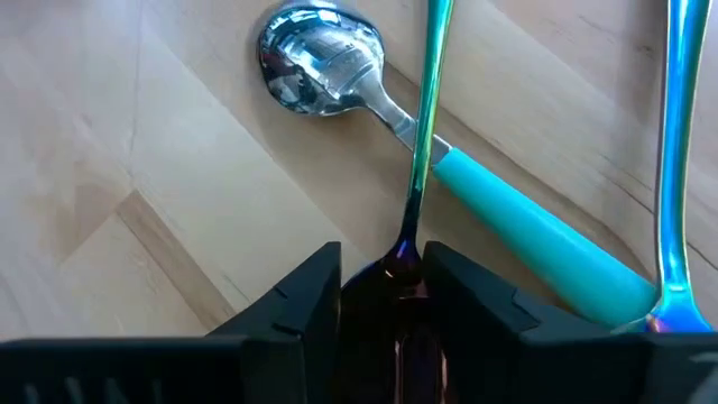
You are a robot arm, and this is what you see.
Q1. Scanning sideways across the image, starting from which edge, left or right, would the teal-green handle turn up later?
A1. left

Q2. If a grasp were aimed at the exact centre of this view, on which side of the gripper would the teal-green handle be, left or right?
A2. right

